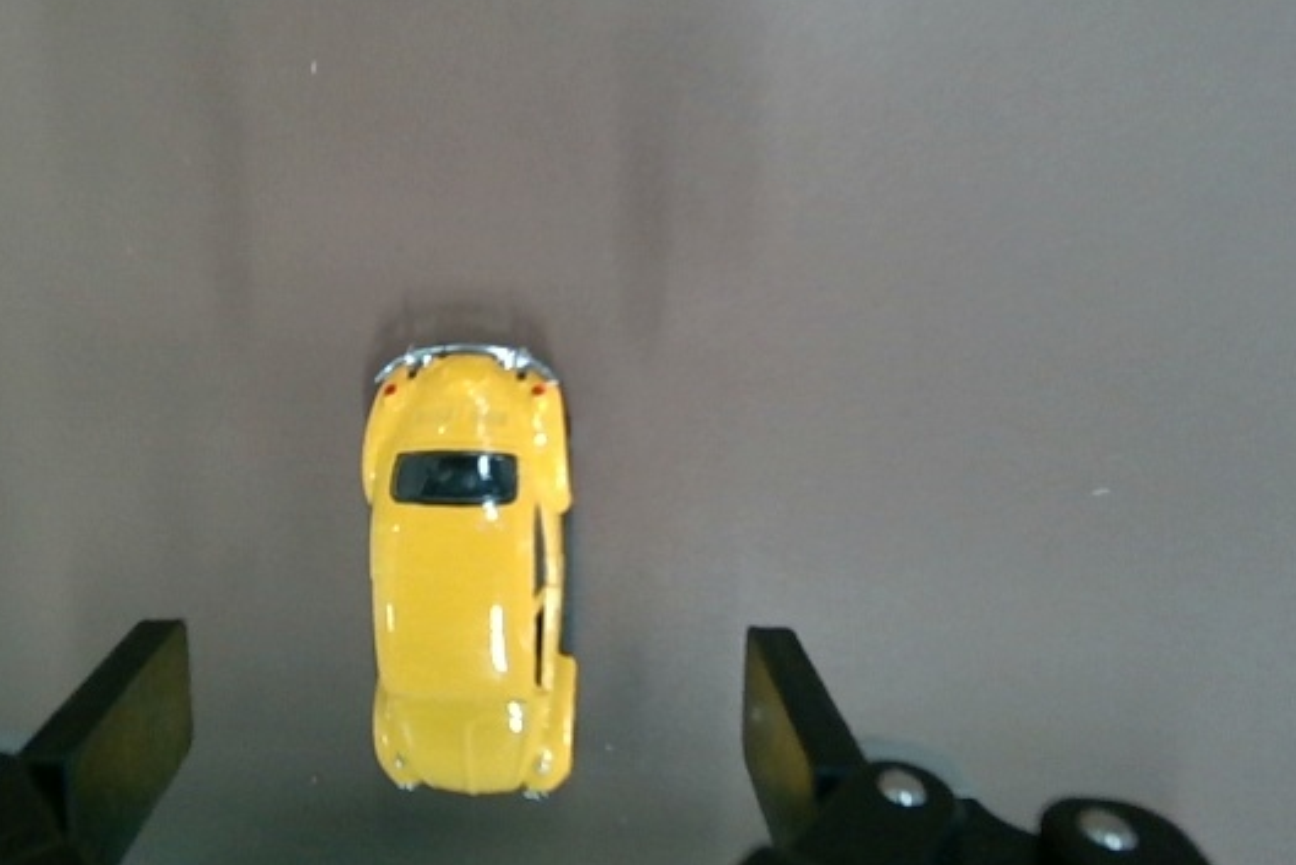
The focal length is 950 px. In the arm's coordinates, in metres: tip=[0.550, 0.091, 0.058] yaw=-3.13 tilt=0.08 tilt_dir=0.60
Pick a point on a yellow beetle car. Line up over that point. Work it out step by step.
Yellow beetle car: at (471, 567)
Going straight down, the gripper lands at: (493, 570)
Error right in the picture ≈ -0.005 m
Error up in the picture ≈ 0.001 m
Picture right, in the arm's axes = (cos(yaw), sin(yaw)) = (cos(-3.13), sin(-3.13)) = (-1.000, -0.012)
Picture up, in the arm's axes = (-sin(yaw), cos(yaw)) = (0.012, -1.000)
Move = error right · picture right + error up · picture up = -0.005 · (-1.000, -0.012) + 0.001 · (0.012, -1.000) = (0.005, -0.001) m
New position = tip + move = (0.550, 0.091) + (0.005, -0.001) = (0.555, 0.090) m
Distance to move = √(0.005² + (-0.001)²) = 0.005 m
Lined up to begin with (within 0.02 m)? 0.005 < 0.02, so yes
